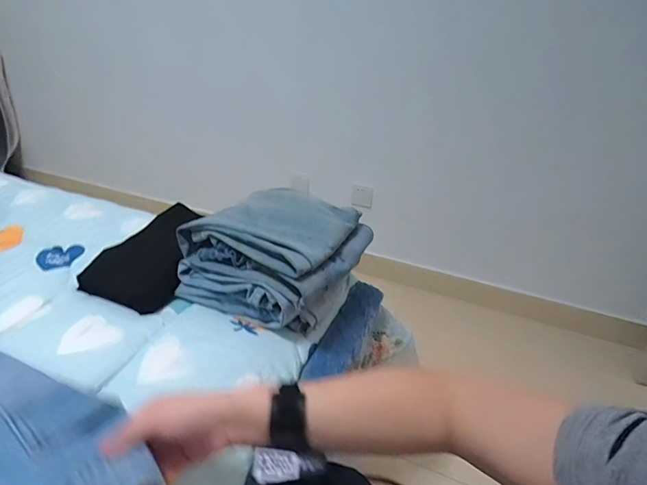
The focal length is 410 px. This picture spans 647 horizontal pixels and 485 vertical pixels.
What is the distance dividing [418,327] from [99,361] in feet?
4.312

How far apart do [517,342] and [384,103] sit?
1.073 m

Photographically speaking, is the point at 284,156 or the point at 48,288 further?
the point at 284,156

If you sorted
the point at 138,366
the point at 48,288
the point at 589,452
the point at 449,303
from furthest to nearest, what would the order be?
the point at 449,303 → the point at 48,288 → the point at 138,366 → the point at 589,452

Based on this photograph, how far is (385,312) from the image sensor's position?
822 mm

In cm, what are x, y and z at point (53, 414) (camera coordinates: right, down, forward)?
(-26.6, 17.0, 40.1)

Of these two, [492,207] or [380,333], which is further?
[492,207]

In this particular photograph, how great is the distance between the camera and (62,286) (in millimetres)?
728

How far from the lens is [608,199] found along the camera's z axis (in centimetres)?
116.0

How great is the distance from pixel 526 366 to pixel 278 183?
3.892ft

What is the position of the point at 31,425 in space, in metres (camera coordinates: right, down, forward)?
(-0.280, 0.176, 0.390)

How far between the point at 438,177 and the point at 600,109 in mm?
510

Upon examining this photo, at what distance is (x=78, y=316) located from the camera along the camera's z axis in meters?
0.656

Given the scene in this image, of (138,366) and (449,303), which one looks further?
(449,303)

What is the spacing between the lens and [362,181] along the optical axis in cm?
149.5

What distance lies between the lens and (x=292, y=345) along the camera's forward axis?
2.111 ft

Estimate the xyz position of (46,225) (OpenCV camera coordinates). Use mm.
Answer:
(-591, -37, 869)

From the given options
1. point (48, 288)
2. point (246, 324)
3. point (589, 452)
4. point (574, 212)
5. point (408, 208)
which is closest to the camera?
point (589, 452)

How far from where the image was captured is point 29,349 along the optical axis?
0.590 m

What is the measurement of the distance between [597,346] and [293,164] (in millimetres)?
1262

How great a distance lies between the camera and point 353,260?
0.706m

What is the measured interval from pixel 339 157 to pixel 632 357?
3.987ft

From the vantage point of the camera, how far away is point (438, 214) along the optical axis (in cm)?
140.8
